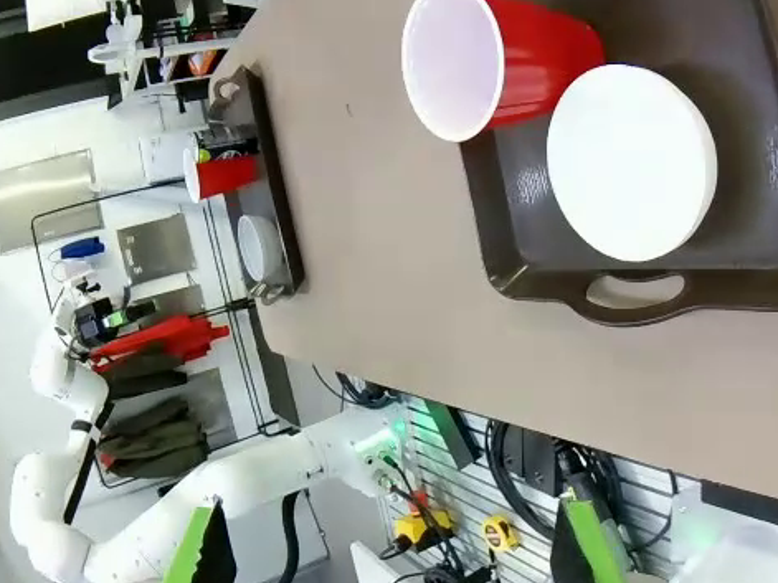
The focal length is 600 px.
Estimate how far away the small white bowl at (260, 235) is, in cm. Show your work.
Physical span ~ 10.7 cm
Edges: (254, 216), (266, 279)
Span in pixels = sqrt((266 - 254)**2 + (279 - 216)**2) = 64 px
Depth = focal length * physical span / span in pixels = 600 * 10.7 / 64 = 100.3 cm
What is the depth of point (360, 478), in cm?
115.4
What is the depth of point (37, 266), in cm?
390.2
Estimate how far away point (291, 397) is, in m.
4.752
